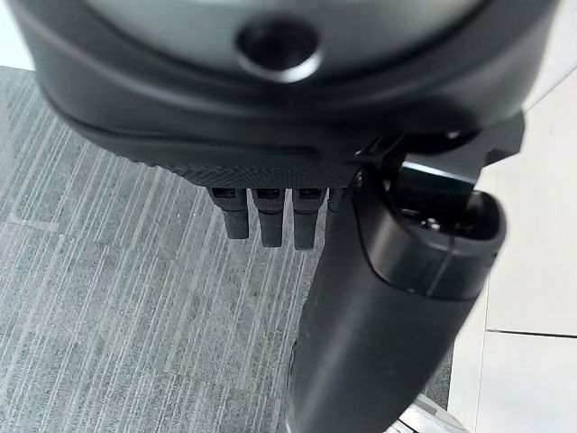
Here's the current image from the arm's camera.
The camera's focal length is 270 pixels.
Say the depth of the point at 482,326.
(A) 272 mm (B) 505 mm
(B)
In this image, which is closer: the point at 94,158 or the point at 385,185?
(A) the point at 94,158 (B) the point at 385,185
(B)
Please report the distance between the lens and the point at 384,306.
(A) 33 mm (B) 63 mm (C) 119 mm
(B)
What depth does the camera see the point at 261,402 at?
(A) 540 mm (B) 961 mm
(A)
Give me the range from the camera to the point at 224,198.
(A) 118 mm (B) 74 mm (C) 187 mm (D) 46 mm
(A)
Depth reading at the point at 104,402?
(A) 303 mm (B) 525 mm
(B)
